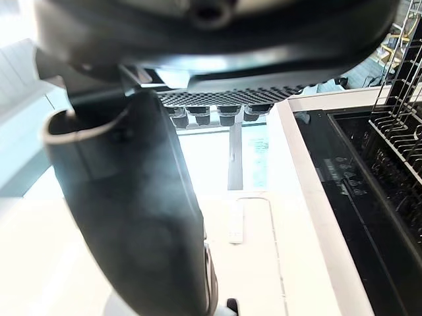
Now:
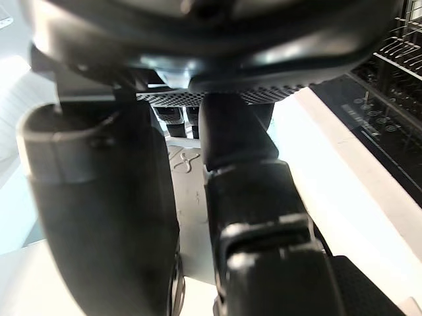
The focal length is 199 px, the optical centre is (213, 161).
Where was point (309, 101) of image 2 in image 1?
[298, 146]
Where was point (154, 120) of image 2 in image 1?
on the gripper
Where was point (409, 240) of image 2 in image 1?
[337, 295]
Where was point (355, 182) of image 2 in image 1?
[312, 230]
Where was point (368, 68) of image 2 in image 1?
[358, 132]
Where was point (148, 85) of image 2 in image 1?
on the gripper
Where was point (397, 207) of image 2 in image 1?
[337, 263]
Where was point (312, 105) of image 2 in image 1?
[299, 151]
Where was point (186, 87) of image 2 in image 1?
on the gripper
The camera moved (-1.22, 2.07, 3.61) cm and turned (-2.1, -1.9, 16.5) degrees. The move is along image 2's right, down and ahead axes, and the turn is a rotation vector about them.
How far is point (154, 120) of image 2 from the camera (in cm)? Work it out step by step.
In image 1: it moves with the camera, so can't triangulate
Depth by eye: about 6.1 cm
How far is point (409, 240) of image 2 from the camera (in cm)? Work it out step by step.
In image 1: (337, 295)
Lens distortion: too large to triangulate
Depth by eye: about 22.9 cm
